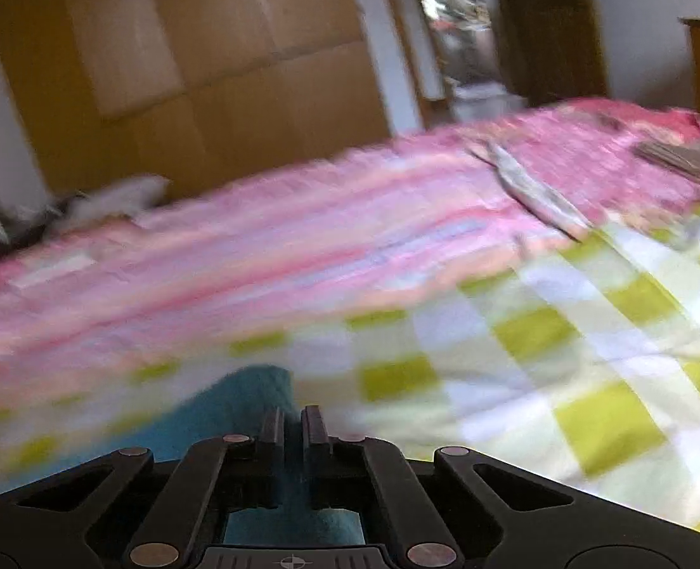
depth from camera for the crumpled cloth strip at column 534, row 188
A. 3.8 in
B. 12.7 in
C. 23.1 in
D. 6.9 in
C
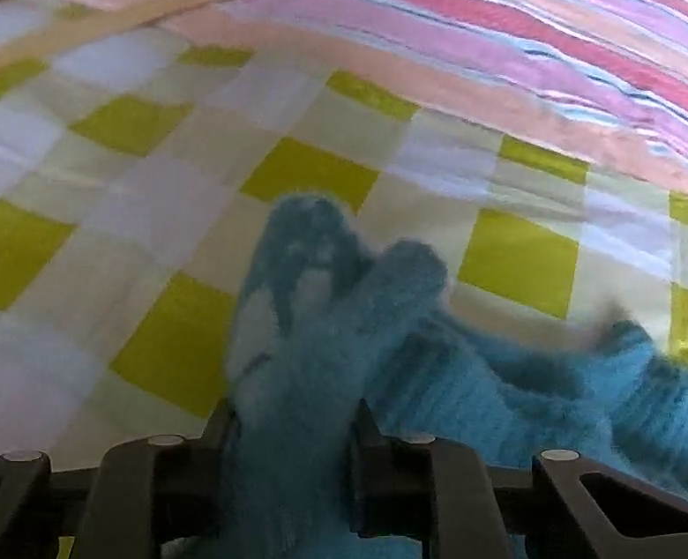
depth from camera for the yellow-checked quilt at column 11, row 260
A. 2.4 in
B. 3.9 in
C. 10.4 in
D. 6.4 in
C
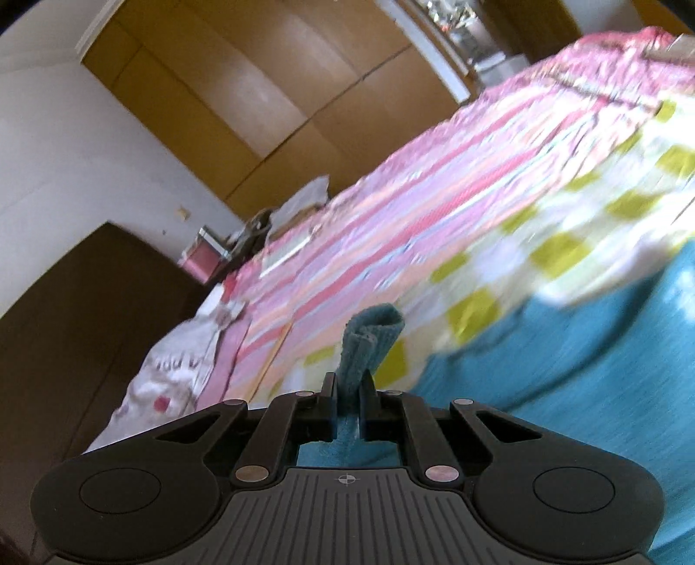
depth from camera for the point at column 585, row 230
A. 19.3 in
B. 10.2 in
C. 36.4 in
B
